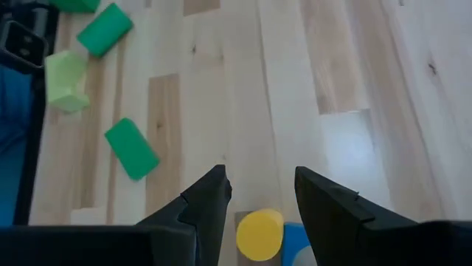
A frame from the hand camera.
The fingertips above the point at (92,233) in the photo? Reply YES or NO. YES
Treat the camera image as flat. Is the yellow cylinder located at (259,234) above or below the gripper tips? below
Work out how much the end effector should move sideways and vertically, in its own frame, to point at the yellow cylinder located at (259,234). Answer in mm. 2 mm to the right; 56 mm down
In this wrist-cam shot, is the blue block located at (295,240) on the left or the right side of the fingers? right
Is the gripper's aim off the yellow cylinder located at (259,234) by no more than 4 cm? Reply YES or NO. NO
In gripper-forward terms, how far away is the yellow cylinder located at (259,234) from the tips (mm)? about 23 mm
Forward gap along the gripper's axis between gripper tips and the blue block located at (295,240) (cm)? about 3.9 cm
